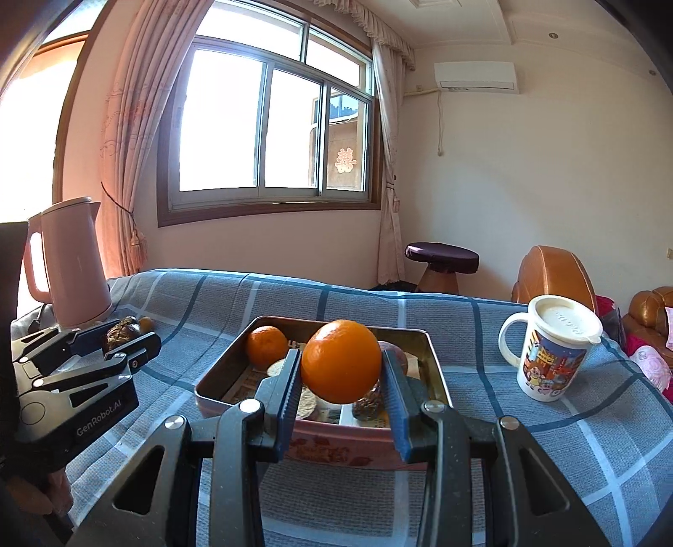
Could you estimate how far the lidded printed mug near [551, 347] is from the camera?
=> approximately 7.3 inches
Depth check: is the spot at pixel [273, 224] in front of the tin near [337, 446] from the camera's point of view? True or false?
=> false
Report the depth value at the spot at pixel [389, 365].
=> approximately 4.1 inches
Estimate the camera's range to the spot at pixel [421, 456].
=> approximately 2.4 inches
